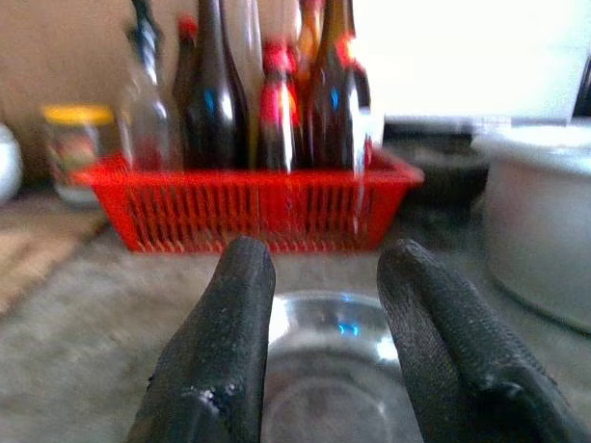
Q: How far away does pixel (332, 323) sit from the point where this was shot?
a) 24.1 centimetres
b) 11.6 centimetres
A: a) 24.1 centimetres
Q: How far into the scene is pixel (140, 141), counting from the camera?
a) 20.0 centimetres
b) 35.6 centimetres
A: b) 35.6 centimetres
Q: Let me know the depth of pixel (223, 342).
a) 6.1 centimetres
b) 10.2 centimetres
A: a) 6.1 centimetres
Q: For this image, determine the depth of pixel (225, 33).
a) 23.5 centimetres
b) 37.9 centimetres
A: b) 37.9 centimetres
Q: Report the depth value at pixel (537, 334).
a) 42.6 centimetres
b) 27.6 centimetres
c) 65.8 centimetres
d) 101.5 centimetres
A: b) 27.6 centimetres
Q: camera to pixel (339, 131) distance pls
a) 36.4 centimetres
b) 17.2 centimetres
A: a) 36.4 centimetres
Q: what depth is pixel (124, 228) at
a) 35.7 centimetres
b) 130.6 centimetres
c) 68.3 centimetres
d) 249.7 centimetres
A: a) 35.7 centimetres
